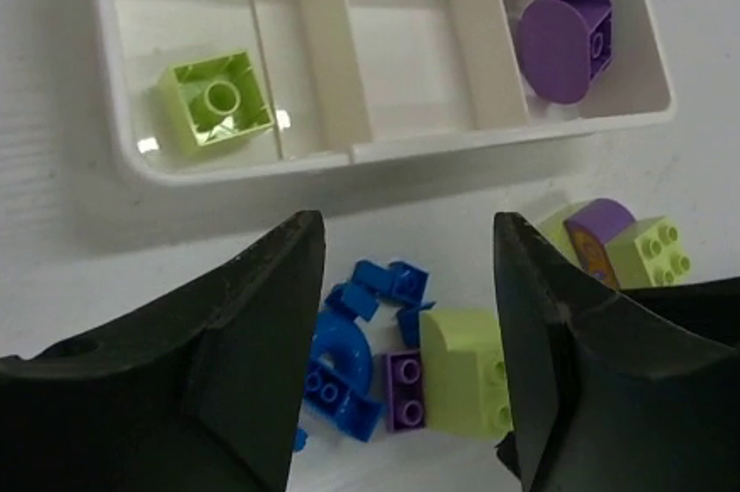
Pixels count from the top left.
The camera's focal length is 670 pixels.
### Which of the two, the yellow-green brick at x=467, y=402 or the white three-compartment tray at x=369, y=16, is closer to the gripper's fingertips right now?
yellow-green brick

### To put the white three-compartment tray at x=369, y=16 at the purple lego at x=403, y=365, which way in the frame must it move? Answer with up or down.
down

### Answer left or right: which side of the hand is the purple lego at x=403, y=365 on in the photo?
left

